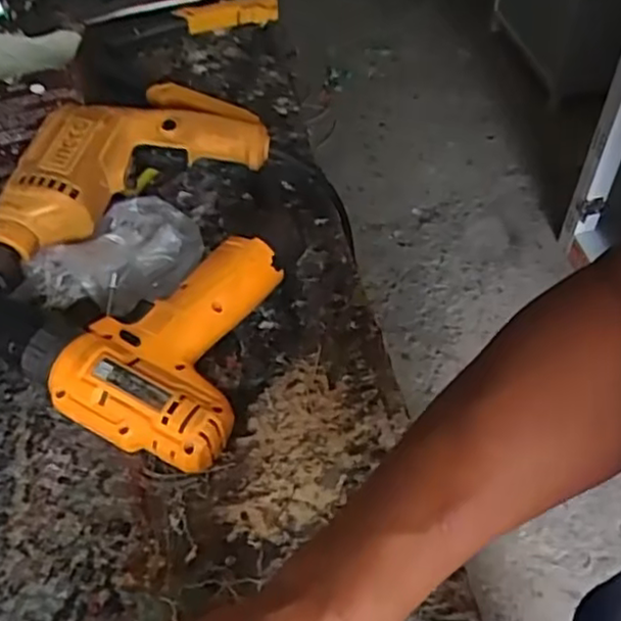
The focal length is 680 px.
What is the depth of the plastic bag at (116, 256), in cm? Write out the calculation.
Edge pixels: (46, 306), (188, 217)
Actual size ≈ 12.8 cm
Apparent size = √((188 - 46)² + (306 - 217)²) = 168 px
Distance = focal length · actual size / apparent size = 680 · 12.8 / 168 = 51.8 cm
